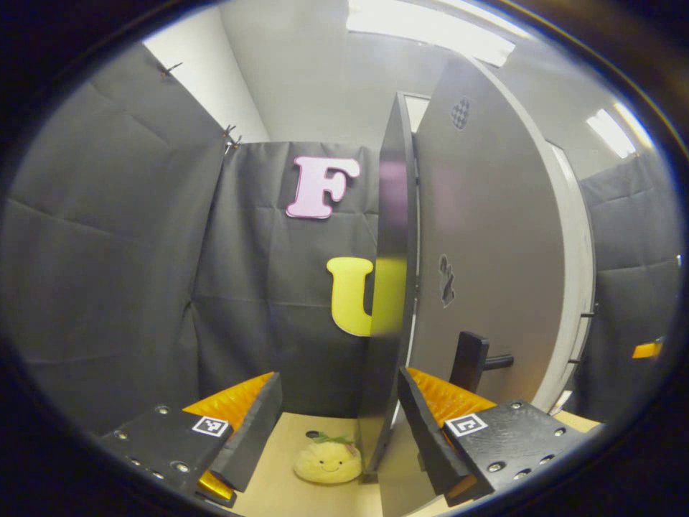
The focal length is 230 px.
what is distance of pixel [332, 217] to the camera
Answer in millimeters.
approx. 871 millimeters
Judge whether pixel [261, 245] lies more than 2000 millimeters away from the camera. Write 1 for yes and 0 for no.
0
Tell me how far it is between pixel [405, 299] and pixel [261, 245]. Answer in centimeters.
approx. 66.1 centimeters
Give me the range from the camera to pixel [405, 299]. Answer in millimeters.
approx. 325 millimeters
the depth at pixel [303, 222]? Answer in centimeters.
approx. 86.1 centimeters
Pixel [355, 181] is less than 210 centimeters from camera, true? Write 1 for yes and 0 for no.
1
